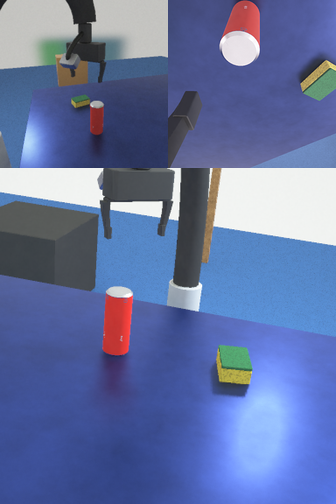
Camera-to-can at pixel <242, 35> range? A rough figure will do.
roughly 190 millimetres
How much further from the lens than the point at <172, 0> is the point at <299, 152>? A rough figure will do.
roughly 2232 millimetres
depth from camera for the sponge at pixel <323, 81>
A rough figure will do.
roughly 363 millimetres
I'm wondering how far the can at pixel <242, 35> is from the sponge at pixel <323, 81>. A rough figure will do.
roughly 256 millimetres
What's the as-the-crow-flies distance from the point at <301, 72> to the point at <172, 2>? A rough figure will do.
roughly 313 millimetres
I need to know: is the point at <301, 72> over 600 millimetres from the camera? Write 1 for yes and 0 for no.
0
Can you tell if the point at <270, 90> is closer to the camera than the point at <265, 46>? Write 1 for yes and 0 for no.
0
